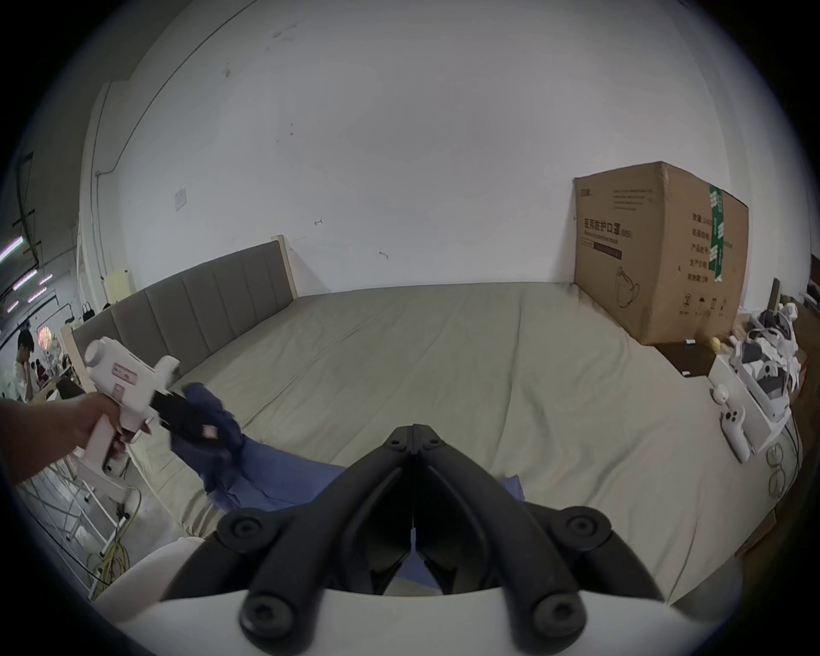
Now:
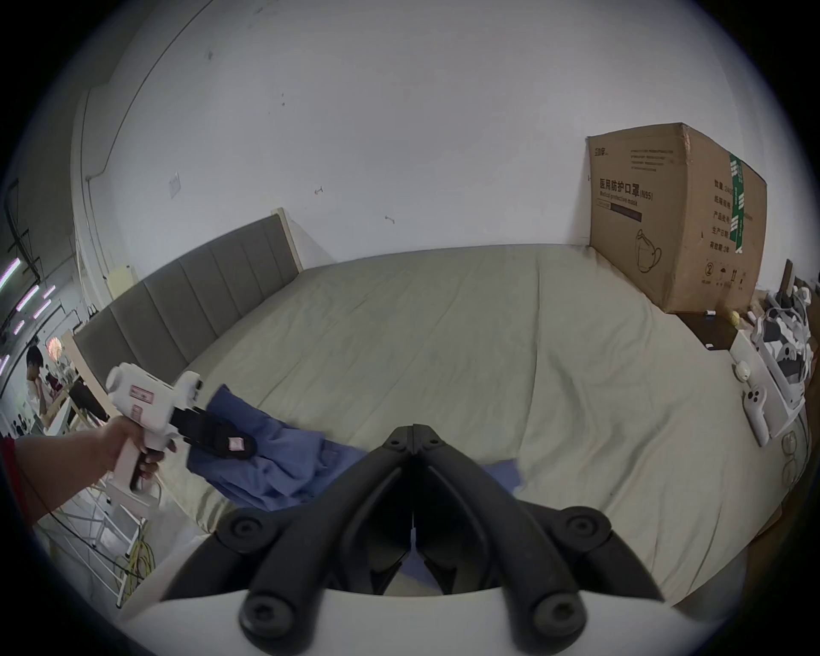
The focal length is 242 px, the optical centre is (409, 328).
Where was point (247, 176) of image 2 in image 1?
[251, 199]
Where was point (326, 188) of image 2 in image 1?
[326, 219]
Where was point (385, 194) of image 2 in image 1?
[380, 230]
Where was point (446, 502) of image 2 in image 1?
on the gripper
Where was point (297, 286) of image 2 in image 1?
[291, 312]
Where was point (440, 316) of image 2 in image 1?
[424, 350]
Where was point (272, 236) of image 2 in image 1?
[270, 261]
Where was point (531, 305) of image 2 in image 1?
[511, 341]
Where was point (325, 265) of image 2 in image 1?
[319, 294]
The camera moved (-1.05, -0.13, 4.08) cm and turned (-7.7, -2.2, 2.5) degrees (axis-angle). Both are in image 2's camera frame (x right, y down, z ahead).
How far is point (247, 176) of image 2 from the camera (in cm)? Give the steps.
Same point in image 1: (251, 199)
Lens distortion: too large to triangulate
Estimated depth ≈ 102.2 cm
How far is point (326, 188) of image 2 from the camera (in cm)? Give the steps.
Same point in image 1: (326, 219)
Lens distortion: too large to triangulate
Estimated depth ≈ 101.6 cm
